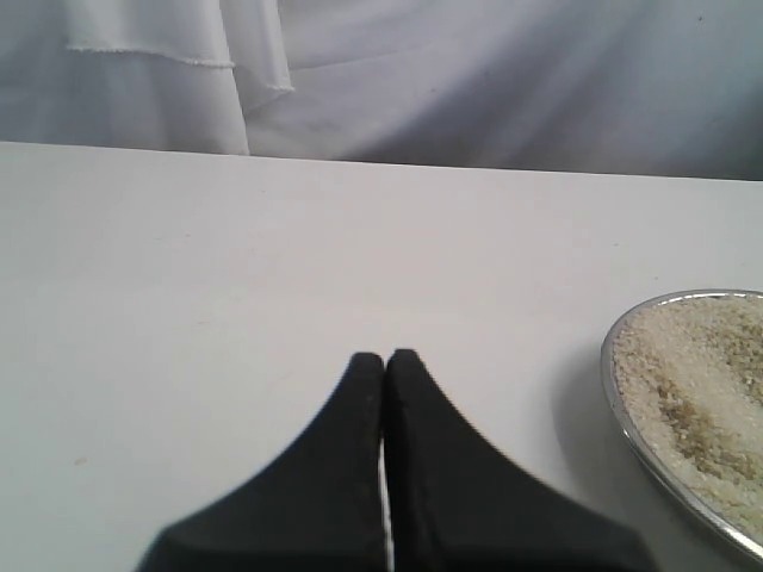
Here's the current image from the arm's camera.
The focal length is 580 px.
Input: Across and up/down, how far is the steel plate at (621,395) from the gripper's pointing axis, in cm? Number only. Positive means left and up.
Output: (-13, -10)
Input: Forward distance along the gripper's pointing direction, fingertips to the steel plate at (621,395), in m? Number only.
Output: 0.16
